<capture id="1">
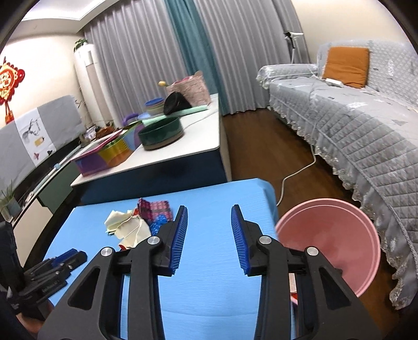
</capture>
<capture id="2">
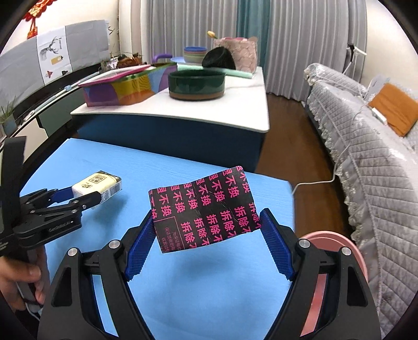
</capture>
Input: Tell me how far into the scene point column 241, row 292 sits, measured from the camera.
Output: 0.164 meters.
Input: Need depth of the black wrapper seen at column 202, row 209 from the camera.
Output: 0.108 meters.
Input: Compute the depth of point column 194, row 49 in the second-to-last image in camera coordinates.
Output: 1.584 meters.
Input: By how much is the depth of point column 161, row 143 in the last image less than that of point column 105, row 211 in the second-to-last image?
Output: 0.098 meters.
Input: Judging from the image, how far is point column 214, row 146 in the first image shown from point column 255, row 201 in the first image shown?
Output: 0.151 meters.
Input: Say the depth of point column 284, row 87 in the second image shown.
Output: 1.668 meters.
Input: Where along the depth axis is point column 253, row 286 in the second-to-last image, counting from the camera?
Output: 0.180 meters.
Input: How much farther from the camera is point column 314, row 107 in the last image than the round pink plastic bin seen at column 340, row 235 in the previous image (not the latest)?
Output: 0.792 meters.
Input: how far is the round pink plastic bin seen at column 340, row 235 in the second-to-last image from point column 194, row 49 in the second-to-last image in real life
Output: 2.192 meters.
